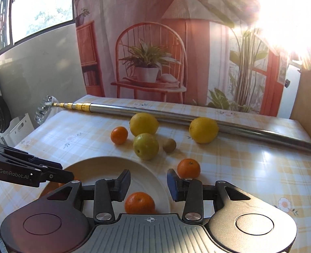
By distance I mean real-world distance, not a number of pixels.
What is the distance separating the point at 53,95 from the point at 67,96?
14.1 cm

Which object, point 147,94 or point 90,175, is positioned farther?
point 147,94

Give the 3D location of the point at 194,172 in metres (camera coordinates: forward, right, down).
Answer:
(0.217, 0.059, 0.069)

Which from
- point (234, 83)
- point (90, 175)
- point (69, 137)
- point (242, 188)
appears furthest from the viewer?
point (234, 83)

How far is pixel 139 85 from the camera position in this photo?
845 mm

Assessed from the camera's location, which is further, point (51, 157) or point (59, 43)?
point (59, 43)

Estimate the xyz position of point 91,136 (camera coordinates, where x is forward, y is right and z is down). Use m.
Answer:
(0.354, -0.159, 0.023)

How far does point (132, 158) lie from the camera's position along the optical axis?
0.283 meters

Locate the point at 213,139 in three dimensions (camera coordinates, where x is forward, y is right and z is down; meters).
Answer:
(0.321, 0.130, 0.028)

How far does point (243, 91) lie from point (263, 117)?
25.4cm

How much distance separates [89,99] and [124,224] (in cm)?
61.8

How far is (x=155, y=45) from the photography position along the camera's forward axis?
0.688m

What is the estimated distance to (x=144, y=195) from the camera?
0.173 metres

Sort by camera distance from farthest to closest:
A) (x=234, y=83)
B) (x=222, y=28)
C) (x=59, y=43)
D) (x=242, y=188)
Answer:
(x=59, y=43) > (x=234, y=83) > (x=222, y=28) > (x=242, y=188)

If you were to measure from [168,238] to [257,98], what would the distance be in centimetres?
74.9

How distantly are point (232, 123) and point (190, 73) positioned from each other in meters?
0.456

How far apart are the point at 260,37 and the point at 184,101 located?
521 millimetres

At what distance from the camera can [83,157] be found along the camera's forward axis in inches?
11.28

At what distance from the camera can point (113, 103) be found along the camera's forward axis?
521 mm

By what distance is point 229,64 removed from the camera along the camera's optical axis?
59.1 centimetres

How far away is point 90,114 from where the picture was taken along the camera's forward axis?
18.06 inches

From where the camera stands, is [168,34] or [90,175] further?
[168,34]

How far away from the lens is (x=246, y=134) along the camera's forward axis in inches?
12.04
